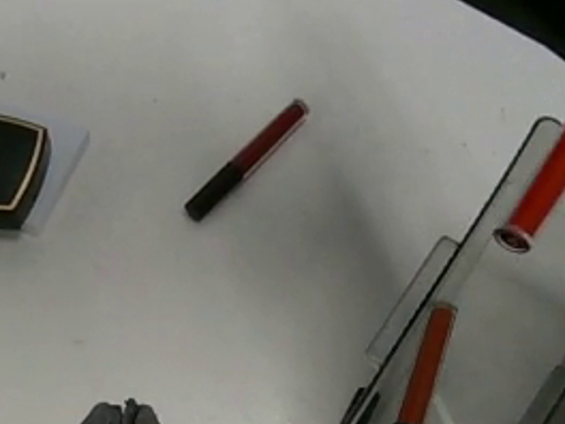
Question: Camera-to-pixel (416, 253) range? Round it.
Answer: approx. 0.50 metres

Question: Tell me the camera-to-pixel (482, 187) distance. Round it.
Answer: approx. 0.53 metres

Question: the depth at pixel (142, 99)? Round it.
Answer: approx. 0.54 metres

